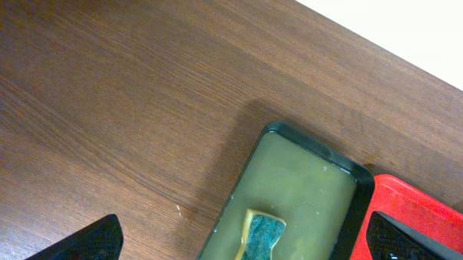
> In gripper coordinates, how is the sponge at (263, 229) offset from the fingertips? Give it in inches.
right by 0.9 inches, down by 7.5 inches, forward by 7.1 inches
> How far from the tips of my gripper is the red tray at (398, 199)? Give it in inches.
16.1 inches
